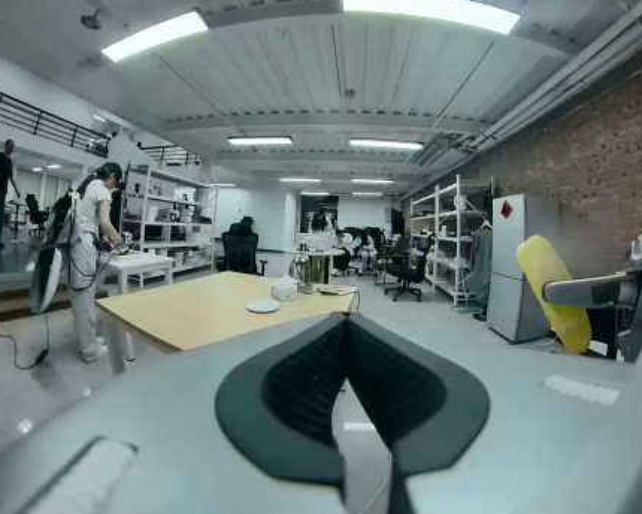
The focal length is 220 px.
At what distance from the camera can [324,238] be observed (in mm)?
3432

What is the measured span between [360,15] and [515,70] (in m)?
1.854

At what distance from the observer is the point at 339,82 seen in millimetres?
2107

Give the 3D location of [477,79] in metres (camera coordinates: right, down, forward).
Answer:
(1.741, -1.889, 1.630)

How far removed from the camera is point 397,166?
4779 millimetres

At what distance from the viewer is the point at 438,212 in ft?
12.255

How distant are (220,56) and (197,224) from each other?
324.8 centimetres

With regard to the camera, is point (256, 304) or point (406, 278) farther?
point (406, 278)

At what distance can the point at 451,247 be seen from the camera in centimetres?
399.2

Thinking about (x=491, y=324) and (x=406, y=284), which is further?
(x=406, y=284)

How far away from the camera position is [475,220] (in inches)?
129.51

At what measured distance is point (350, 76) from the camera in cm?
197.3

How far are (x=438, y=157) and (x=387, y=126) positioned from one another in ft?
5.353

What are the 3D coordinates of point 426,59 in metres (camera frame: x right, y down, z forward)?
(1.027, -1.902, 1.502)

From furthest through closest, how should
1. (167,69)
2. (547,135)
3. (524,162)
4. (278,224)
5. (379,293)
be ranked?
(278,224) → (379,293) → (524,162) → (167,69) → (547,135)

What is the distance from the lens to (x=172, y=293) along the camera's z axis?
3.546 ft

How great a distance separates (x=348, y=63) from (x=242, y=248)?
8.737ft

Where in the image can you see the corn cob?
(542, 266)
